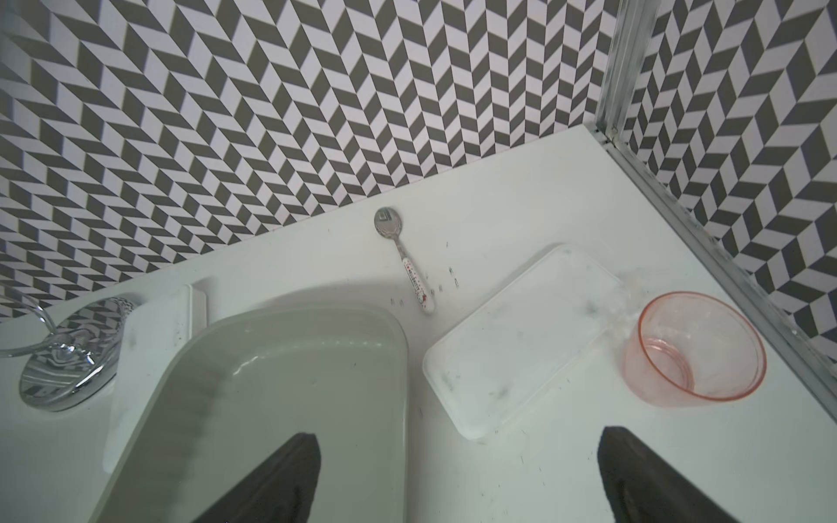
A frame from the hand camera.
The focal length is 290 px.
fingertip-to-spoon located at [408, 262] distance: 0.297 m.
